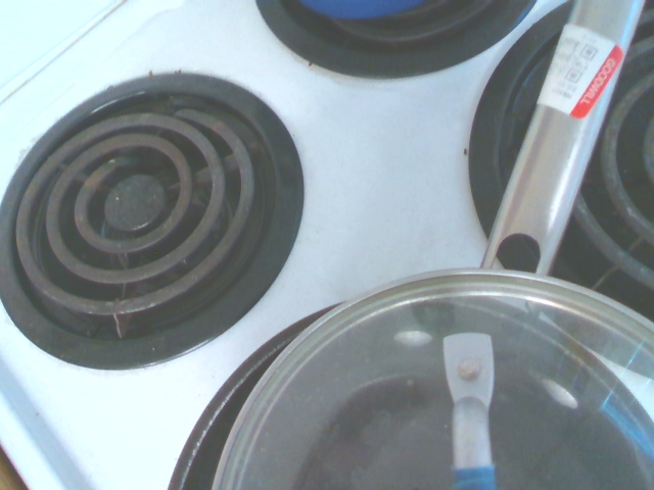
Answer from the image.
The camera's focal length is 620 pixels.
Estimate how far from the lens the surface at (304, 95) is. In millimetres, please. 372 millimetres
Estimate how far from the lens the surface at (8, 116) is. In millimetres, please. 402 millimetres
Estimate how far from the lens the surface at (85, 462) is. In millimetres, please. 305 millimetres
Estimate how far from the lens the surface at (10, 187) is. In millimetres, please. 374 millimetres
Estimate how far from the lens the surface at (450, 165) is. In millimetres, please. 339 millimetres
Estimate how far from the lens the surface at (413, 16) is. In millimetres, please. 362 millimetres
